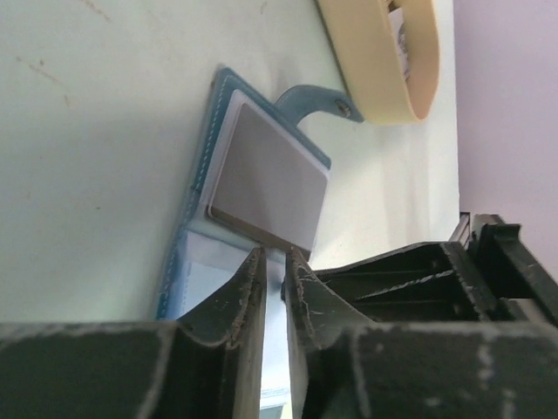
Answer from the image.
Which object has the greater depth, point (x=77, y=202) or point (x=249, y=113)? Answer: point (x=249, y=113)
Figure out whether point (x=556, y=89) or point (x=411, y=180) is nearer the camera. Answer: point (x=411, y=180)
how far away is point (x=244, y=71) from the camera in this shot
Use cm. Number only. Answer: 18.0
